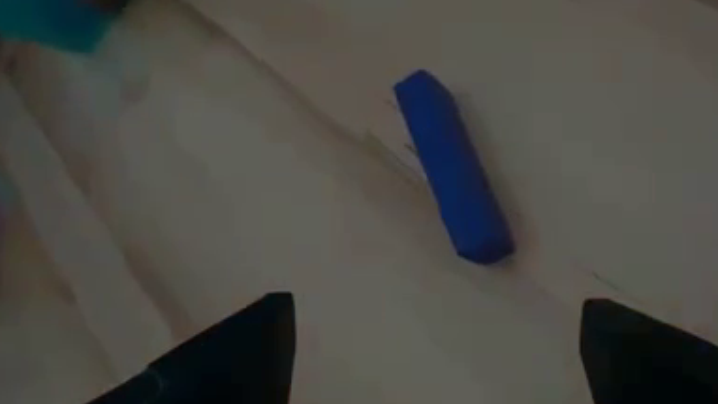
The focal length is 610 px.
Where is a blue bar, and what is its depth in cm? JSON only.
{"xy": [452, 168], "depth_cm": 22.2}
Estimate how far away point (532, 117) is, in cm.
23.3
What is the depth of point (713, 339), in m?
0.185
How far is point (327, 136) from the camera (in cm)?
28.8
